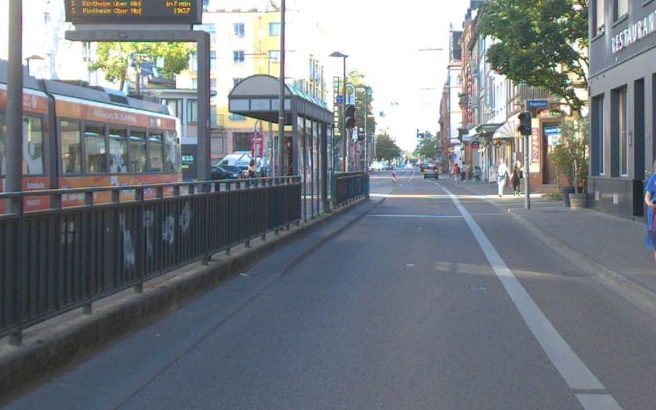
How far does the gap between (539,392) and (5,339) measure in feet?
11.5

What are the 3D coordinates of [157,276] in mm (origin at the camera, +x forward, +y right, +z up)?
(10220, -1590, -641)

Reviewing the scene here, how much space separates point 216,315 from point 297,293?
6.84 ft

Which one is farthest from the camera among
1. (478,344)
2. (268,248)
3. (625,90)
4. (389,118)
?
(389,118)

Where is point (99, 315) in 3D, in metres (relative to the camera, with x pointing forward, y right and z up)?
(8.45, -1.76, -0.81)

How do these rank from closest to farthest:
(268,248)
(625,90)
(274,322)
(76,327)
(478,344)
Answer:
(76,327) < (478,344) < (274,322) < (268,248) < (625,90)

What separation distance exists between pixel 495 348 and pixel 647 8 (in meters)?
17.3

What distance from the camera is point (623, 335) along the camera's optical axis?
9.71 metres

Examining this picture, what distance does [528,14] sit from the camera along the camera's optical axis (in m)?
41.5

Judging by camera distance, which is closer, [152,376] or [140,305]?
[152,376]

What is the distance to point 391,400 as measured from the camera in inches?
285

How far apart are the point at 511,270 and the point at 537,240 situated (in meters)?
5.61

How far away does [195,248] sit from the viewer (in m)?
11.8

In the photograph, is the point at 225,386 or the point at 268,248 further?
the point at 268,248

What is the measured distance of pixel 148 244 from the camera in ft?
32.4

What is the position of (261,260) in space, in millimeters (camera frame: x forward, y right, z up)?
(15208, -932, -747)

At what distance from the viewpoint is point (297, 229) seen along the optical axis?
66.4ft

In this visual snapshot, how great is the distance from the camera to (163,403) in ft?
23.4

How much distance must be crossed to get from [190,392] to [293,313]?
12.7 ft

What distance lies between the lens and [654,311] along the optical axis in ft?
37.4

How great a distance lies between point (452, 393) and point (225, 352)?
2.40 m

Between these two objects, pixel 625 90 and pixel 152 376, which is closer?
pixel 152 376

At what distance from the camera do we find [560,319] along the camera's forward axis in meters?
10.7
